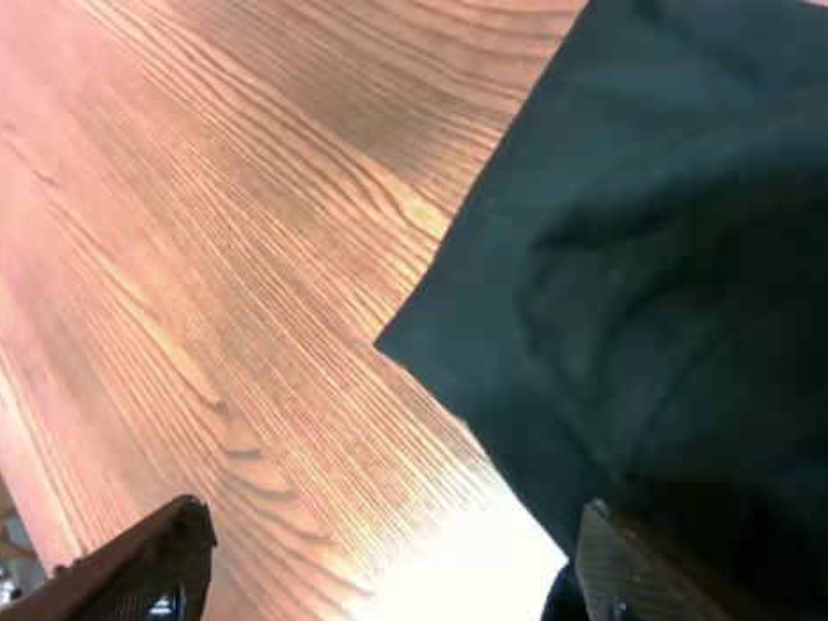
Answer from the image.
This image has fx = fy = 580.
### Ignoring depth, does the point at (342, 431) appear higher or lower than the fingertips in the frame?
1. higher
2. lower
1

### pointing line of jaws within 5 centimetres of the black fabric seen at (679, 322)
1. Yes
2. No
2

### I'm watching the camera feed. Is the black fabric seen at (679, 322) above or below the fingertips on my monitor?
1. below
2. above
2

